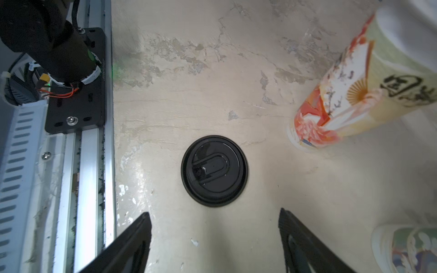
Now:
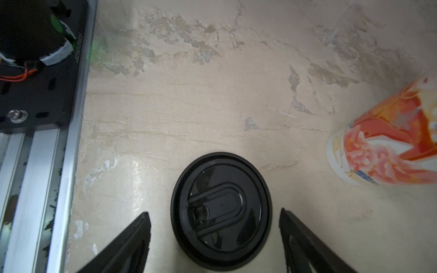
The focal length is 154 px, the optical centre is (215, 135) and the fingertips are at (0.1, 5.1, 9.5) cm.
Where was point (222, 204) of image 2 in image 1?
[213, 165]
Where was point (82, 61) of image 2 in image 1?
[106, 79]
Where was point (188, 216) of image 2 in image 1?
[192, 173]
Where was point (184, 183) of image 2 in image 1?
[189, 155]
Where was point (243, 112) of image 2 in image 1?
[227, 108]
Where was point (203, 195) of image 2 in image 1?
[201, 160]
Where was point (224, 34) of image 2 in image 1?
[210, 51]
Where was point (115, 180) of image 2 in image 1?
[141, 159]
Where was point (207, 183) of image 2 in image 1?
[204, 153]
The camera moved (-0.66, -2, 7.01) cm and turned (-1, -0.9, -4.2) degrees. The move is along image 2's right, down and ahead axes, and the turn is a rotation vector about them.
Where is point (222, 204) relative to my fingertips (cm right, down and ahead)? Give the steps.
In image 1: (213, 165)
Lens distortion: small
With the camera's turn undone = (213, 165) rotated by (1, 0.9, 4.2) degrees = (213, 162)
Parallax in y = 162 - 204 = -42 px
Pixels from centre = 162 - 135 = 27 px
Depth = (focal length * move down - pixels from centre * move ahead) / parallax = (154 * (-2) - 27 * 7.01) / (-42) = (-308 - 189.27) / (-42) = -497.27 / (-42) = 11.8 cm
Right of the camera ~ 0.5 cm
Down from the camera ~ 4.9 cm
From the fingertips = (right, down, depth) - fingertips = (0.5, 4.9, 11.8) - (0.1, 5.1, 9.5) = (0.4, -0.2, 2.3) cm
Between the fingers? no
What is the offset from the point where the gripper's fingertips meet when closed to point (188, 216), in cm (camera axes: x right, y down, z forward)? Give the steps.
In image 1: (192, 173)
Lens distortion: small
With the camera's turn undone = (192, 173) rotated by (1, 0.9, 4.2) degrees = (192, 168)
Parallax in y = 168 - 216 = -48 px
Pixels from centre = 168 - 135 = 33 px
Depth = (focal length * move down - pixels from centre * move ahead) / parallax = (154 * (-2) - 33 * 7.01) / (-48) = (-308 - 231.33) / (-48) = -539.33 / (-48) = 11.2 cm
Right of the camera ~ -2.0 cm
Down from the camera ~ 5.5 cm
From the fingertips = (right, down, depth) - fingertips = (-2.0, 5.5, 11.2) - (0.1, 5.1, 9.5) = (-2.1, 0.4, 1.7) cm
Between the fingers? maybe
